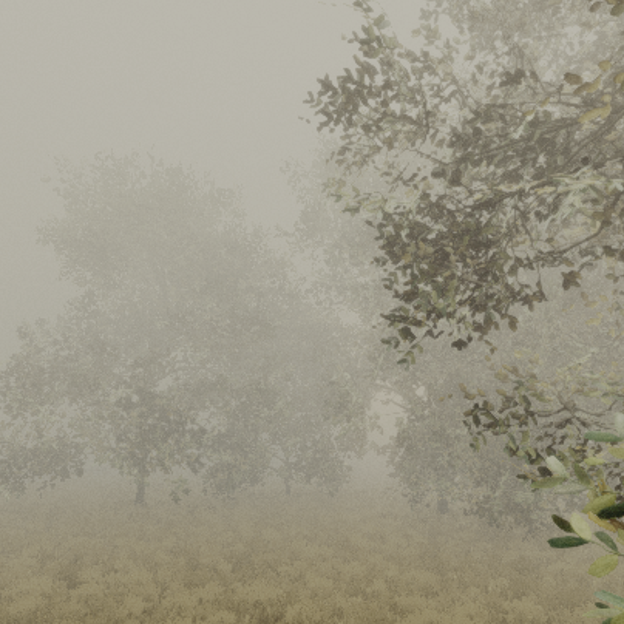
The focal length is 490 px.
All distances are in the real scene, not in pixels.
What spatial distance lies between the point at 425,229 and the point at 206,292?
16.8m

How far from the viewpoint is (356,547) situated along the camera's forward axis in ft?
49.8

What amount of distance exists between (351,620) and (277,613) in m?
1.71

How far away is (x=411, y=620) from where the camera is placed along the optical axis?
8544mm

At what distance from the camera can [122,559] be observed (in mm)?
13026

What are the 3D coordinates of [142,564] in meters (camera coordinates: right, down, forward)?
(-4.66, 6.99, 14.24)

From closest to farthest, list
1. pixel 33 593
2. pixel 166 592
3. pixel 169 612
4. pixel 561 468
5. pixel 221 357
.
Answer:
pixel 561 468 < pixel 169 612 < pixel 33 593 < pixel 166 592 < pixel 221 357

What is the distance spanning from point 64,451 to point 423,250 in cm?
2072

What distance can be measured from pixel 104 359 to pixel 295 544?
45.7 feet

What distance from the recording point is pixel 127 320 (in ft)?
88.6

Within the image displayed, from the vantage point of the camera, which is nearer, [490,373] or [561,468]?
[561,468]

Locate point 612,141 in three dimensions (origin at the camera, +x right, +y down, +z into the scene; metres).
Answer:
(3.51, -1.99, 5.52)

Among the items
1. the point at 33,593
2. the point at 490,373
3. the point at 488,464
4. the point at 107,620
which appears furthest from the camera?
the point at 490,373

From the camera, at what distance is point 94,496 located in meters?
28.5

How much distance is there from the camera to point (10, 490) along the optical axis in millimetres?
20943

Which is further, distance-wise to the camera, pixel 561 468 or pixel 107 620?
pixel 107 620

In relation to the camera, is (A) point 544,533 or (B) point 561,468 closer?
(B) point 561,468

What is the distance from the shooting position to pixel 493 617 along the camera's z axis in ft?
31.7

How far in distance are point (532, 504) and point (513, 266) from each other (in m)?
12.5

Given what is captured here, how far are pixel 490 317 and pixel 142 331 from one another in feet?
79.5

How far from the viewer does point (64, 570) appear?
40.8 feet

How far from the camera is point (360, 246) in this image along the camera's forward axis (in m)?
16.7

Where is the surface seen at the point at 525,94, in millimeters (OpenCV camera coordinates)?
(2924, -2964, 6497)
